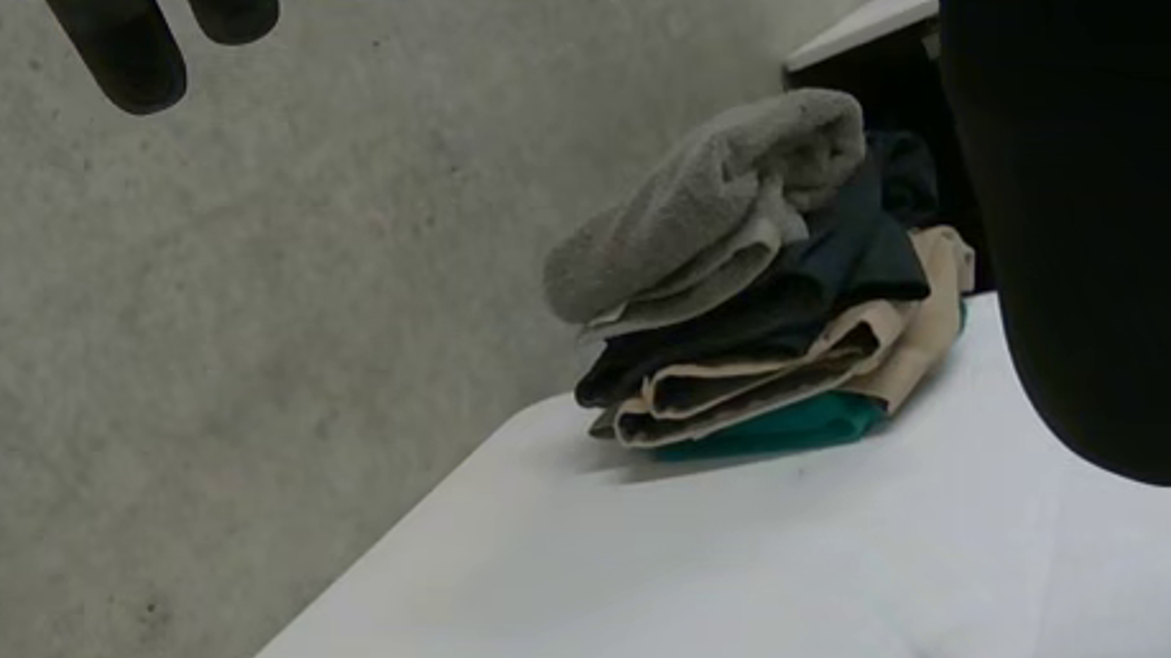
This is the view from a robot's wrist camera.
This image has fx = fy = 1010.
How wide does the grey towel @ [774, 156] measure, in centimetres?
Probably around 9.0 centimetres.
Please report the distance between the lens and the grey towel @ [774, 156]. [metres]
The grey towel @ [774, 156] sits about 0.614 metres away.
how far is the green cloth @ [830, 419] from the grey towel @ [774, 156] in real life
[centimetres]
Best guess: 16.5 centimetres.
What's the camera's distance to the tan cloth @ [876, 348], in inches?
About 22.6 inches.
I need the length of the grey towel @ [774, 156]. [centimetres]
It's 23.4 centimetres long.
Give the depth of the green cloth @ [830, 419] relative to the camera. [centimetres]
Its depth is about 61.4 centimetres.
